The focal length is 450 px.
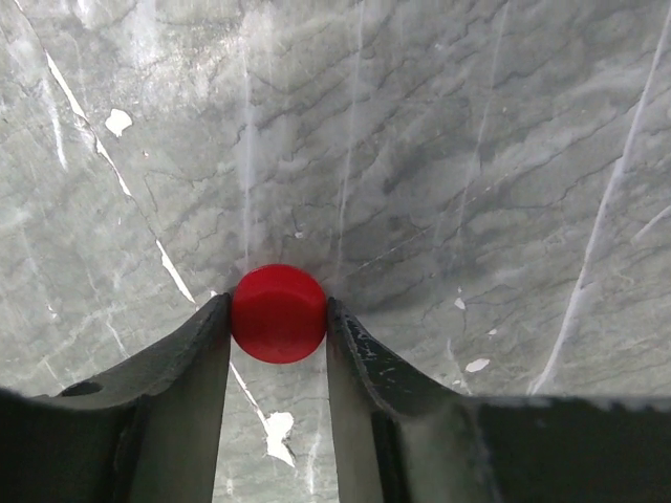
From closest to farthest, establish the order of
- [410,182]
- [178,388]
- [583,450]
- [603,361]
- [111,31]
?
[583,450], [178,388], [111,31], [410,182], [603,361]

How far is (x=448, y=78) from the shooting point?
0.12 meters

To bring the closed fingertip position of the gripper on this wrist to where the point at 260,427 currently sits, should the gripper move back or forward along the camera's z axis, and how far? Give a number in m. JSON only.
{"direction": "forward", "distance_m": 0.033}

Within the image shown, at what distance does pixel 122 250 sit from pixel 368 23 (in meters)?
0.10

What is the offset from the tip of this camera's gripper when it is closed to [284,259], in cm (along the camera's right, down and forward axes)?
(0.2, -1.6, -0.4)

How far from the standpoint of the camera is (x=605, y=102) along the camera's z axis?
0.12 m

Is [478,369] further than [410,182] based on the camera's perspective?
Yes

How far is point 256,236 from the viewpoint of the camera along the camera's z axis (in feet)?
0.46

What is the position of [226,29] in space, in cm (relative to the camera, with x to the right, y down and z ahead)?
(-2.7, -5.5, 11.1)

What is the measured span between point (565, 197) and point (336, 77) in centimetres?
7.5

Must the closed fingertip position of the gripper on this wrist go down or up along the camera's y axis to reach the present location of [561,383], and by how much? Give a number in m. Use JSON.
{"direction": "down", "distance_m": 0.030}

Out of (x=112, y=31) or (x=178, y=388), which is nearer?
(x=178, y=388)

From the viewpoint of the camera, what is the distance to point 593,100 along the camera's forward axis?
12.4cm

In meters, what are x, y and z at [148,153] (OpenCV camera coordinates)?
(-0.054, -0.028, 0.125)

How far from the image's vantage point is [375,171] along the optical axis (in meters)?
0.13

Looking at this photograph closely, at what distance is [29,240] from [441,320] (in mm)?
138

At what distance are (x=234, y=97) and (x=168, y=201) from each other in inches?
1.47

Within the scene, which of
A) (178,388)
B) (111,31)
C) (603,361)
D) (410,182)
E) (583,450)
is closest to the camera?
(583,450)

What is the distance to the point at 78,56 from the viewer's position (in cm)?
11.2

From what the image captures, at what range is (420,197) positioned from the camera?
0.444 ft

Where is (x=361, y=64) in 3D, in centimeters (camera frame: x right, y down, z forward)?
(0.6, -4.8, 11.7)

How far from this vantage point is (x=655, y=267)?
0.491 ft

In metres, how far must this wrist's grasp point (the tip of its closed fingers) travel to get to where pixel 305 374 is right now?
0.03

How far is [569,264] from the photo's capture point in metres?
0.15

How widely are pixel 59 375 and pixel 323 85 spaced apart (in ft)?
0.48

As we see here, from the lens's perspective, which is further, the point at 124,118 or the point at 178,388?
the point at 124,118

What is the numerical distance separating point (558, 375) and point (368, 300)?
0.08 metres
